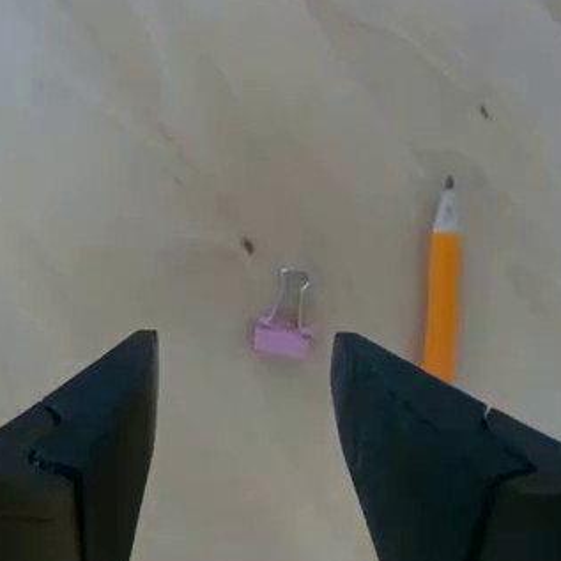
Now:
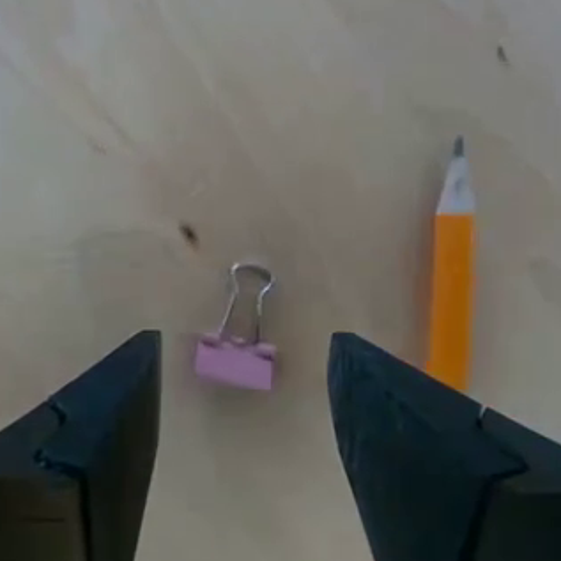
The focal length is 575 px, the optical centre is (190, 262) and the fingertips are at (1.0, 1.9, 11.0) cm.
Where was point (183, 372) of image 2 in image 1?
[245, 347]
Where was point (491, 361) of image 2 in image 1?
[474, 343]
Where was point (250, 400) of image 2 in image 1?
[295, 367]
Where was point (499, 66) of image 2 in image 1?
[482, 120]
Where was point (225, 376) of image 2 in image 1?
[276, 350]
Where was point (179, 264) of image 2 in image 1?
[239, 267]
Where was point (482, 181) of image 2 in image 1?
[468, 206]
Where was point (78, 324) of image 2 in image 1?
[164, 312]
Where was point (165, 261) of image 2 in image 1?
[228, 265]
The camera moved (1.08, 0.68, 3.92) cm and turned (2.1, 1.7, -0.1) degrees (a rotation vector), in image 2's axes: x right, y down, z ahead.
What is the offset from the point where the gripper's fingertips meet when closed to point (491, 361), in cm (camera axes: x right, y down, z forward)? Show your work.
In image 1: (474, 343)
Lens distortion: small
Without the rotation = (474, 343) rotated by (-2.1, -1.7, 0.1) degrees = (454, 364)
Disparity in x = 454 - 491 = -37 px
Pixels from centre = 454 - 190 = 264 px
Depth = (focal length * move right - pixels from centre * move ahead) / disparity = (575 * 1.08 - 264 * 3.92) / (-37) = (621 - 1034.88) / (-37) = -413.88 / (-37) = 11.2 cm
Right of the camera = (x - centre x) * depth / focal length = (491 - 190) * 11.2 / 575 = 5.9 cm
Down from the camera = (y - centre y) * depth / focal length = (361 - 262) * 11.2 / 575 = 1.9 cm
Offset = (right, down, depth) - fingertips = (5.9, 1.9, 11.2) - (1.0, 1.9, 11.0) = (4.9, 0.0, 0.2) cm
If I closed now, would that point be between the fingertips? maybe
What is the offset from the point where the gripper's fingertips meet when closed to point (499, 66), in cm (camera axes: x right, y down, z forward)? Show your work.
In image 1: (482, 120)
Lens distortion: small
Without the rotation = (482, 120) rotated by (-2.1, -1.7, 0.1) degrees = (459, 145)
Disparity in y = 145 - 66 = 79 px
Pixels from centre = 145 - 262 = -117 px
Depth = (focal length * move down - pixels from centre * move ahead) / disparity = (575 * 0.68 - (-117) * 3.92) / 79 = (391 - (-458.64)) / 79 = 849.64 / 79 = 10.8 cm
Right of the camera = (x - centre x) * depth / focal length = (499 - 190) * 10.8 / 575 = 5.8 cm
Down from the camera = (y - centre y) * depth / focal length = (66 - 262) * 10.8 / 575 = -3.7 cm
Offset = (right, down, depth) - fingertips = (5.8, -3.7, 10.8) - (1.0, 1.9, 11.0) = (4.8, -5.6, -0.2) cm
If I closed now, would that point be between the fingertips? no
